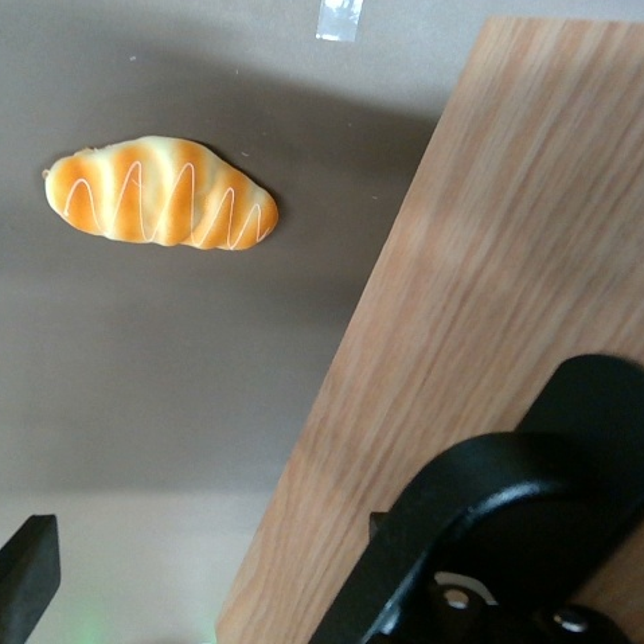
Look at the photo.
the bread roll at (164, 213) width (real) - 6.0 centimetres.
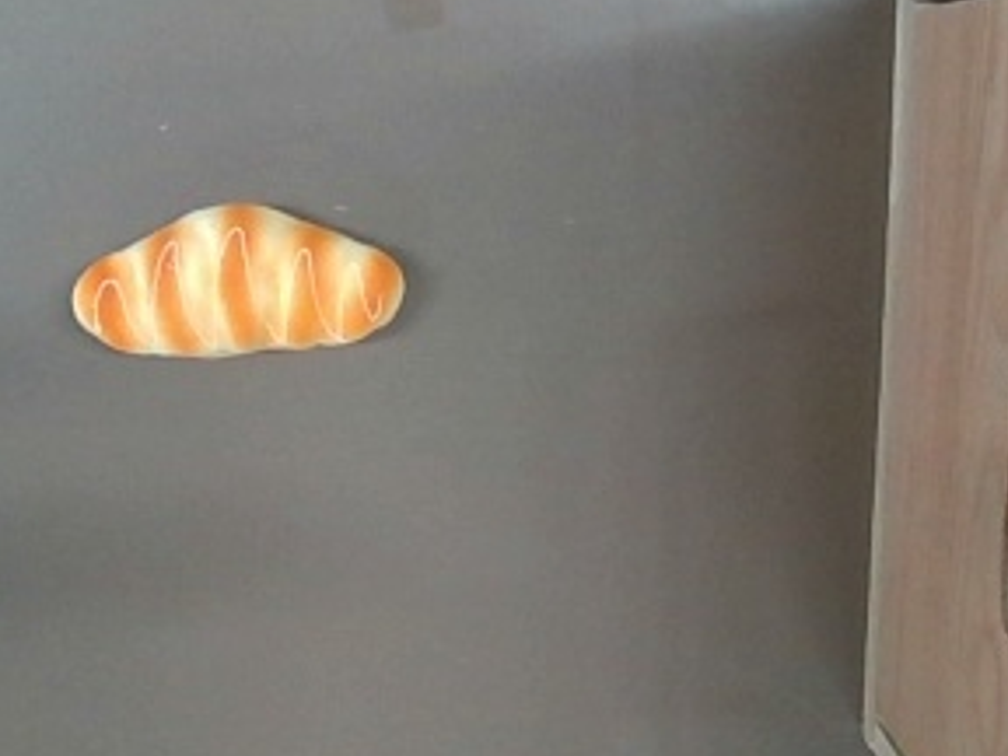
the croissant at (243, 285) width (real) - 6.2 centimetres.
